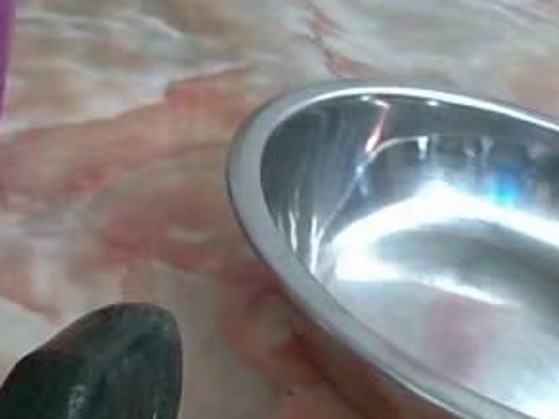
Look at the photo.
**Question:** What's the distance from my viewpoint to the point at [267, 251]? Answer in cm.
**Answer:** 17.2 centimeters

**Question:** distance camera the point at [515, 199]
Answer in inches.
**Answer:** 10.8 inches

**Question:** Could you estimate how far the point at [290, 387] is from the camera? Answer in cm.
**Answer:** 19.7 centimeters

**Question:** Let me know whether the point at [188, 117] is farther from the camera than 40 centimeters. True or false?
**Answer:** false

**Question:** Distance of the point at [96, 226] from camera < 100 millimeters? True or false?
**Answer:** false

